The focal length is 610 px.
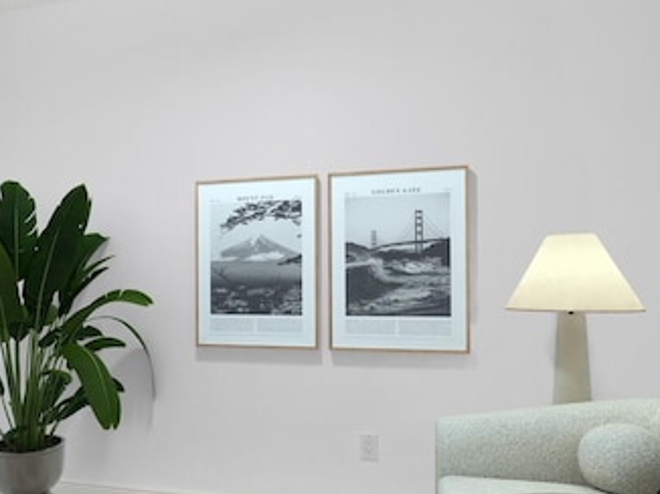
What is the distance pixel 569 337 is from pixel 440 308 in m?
0.62

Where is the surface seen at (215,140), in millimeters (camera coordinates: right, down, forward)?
(-603, -542, 3113)

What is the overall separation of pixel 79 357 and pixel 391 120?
1.79m

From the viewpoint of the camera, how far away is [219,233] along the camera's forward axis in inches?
120

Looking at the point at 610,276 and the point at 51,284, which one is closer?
the point at 610,276

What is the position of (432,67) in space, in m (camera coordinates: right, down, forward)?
(0.45, -0.82, 2.96)

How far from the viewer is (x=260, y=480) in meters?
2.98

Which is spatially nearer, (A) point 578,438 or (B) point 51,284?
(A) point 578,438

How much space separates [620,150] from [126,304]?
2429mm

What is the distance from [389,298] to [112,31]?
2.07 m

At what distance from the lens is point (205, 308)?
120 inches

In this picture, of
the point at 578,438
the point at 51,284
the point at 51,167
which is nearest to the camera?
the point at 578,438

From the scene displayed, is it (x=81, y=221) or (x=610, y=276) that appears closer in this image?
(x=610, y=276)

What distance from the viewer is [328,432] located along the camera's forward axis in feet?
9.63

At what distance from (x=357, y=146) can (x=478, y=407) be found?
1.33m

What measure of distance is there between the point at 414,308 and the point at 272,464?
1037 millimetres

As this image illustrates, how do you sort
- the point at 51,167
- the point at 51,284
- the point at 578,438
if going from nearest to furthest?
the point at 578,438 < the point at 51,284 < the point at 51,167

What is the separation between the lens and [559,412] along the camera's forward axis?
2.16 m

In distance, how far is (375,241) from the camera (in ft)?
9.60

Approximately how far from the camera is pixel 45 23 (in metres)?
3.34

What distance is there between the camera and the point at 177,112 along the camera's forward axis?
3153mm

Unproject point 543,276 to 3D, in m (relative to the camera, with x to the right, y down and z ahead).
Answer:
(0.71, 0.11, 2.22)

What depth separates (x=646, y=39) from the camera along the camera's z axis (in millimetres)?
2831
